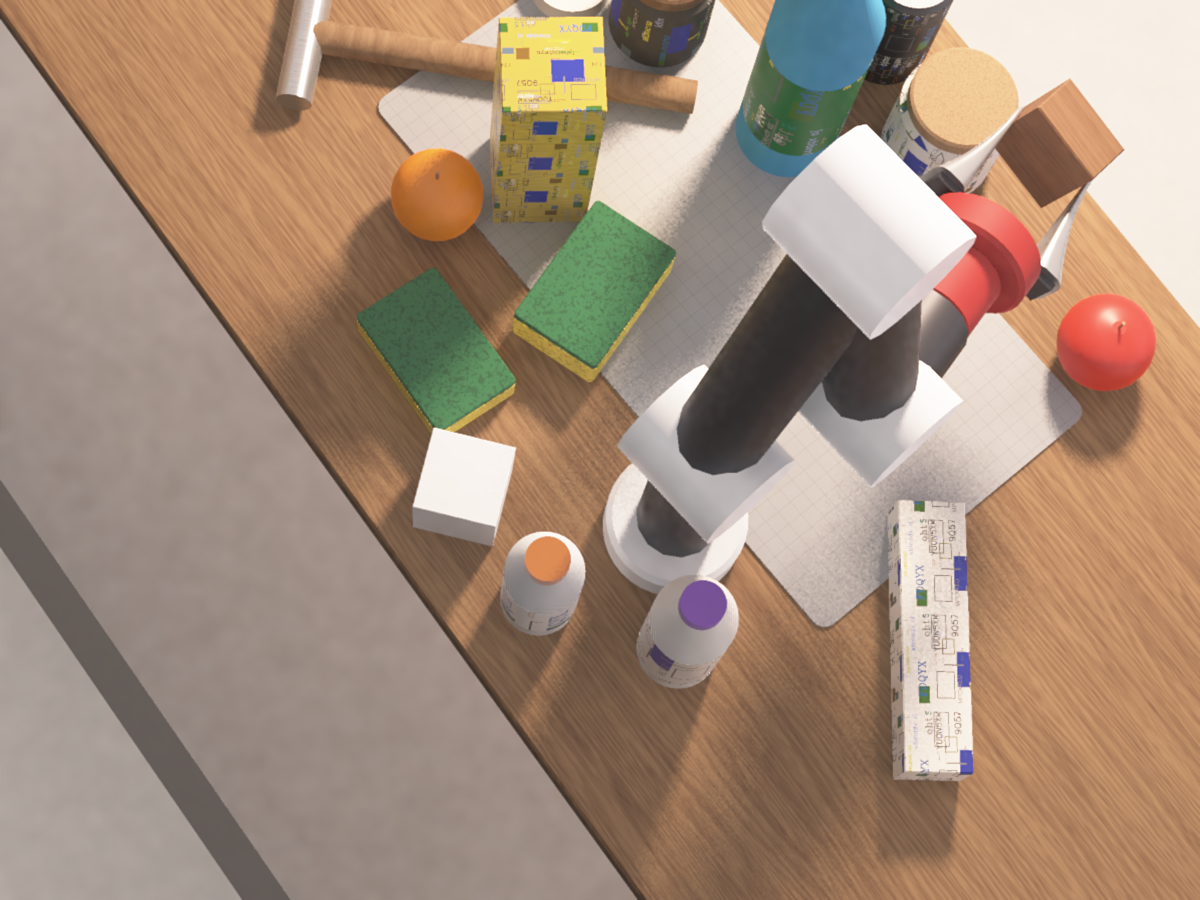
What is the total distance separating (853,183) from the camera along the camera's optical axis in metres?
1.14

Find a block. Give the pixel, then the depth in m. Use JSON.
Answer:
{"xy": [463, 487], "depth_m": 1.522}

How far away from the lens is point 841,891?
1.52 metres

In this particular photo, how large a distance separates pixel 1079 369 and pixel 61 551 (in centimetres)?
120.6

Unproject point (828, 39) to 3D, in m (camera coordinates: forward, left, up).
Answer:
(1.466, -0.150, 0.269)

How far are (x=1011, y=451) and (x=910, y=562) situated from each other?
132 mm

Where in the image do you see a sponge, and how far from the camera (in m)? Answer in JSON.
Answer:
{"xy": [593, 291], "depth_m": 1.586}

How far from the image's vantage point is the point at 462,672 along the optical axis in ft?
7.76

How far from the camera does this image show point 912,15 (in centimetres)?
157.9

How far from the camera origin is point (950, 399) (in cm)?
132.6

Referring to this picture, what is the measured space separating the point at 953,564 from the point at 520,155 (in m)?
0.41

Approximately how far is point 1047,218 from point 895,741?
1.368 feet

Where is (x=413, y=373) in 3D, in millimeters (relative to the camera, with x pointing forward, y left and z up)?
(1571, 131, 54)

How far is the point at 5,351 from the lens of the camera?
242.2 centimetres

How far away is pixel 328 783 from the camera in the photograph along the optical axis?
2323 millimetres

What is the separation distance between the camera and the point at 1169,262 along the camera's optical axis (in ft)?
8.39

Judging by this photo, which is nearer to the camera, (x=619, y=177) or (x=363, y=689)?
(x=619, y=177)

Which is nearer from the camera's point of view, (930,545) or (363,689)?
(930,545)

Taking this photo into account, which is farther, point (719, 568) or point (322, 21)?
point (322, 21)
